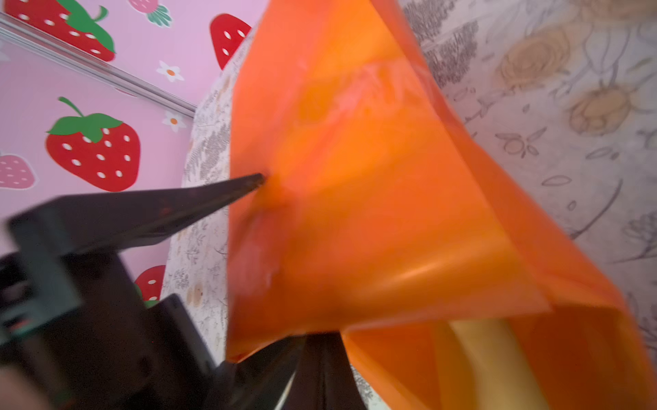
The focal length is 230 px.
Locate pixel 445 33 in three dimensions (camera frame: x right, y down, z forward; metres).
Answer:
(0.083, -0.107, 0.158)

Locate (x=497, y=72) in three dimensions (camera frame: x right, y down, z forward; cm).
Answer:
(9.8, -6.8, 13.0)

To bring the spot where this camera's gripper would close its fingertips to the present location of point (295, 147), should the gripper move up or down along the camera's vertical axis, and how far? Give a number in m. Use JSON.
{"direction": "up", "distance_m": 0.075}

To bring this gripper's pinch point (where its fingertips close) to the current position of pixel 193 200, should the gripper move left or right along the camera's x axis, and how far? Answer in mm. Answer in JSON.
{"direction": "left", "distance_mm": 59}

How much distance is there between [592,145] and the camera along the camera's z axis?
0.098 m

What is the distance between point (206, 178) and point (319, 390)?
0.486 meters

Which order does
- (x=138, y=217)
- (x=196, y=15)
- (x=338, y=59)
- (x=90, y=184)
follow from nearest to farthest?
(x=138, y=217) → (x=338, y=59) → (x=196, y=15) → (x=90, y=184)

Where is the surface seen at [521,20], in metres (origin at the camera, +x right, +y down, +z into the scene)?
(0.109, -0.093, 0.127)

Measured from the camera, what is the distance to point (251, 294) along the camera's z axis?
0.111 metres

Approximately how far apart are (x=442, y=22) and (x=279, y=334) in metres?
0.207

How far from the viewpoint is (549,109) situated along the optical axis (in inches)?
4.35

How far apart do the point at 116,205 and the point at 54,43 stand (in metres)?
0.780

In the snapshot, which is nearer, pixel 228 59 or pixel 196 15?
pixel 196 15

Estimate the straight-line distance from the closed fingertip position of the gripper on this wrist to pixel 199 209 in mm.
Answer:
74

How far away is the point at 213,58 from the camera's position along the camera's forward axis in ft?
1.890

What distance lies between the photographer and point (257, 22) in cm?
47.9

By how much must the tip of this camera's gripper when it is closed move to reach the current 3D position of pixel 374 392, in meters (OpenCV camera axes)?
(0.029, 0.057, 0.044)

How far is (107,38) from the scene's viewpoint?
0.530 meters

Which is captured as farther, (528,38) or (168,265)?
(168,265)

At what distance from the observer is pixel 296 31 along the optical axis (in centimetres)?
14.9

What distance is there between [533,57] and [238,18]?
552 millimetres

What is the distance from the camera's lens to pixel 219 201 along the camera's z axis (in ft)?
0.362

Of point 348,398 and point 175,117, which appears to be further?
point 175,117

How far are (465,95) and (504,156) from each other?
0.044 metres

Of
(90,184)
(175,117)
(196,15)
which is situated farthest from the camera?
(175,117)

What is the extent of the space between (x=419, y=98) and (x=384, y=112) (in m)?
0.011

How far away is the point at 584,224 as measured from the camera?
9.5cm
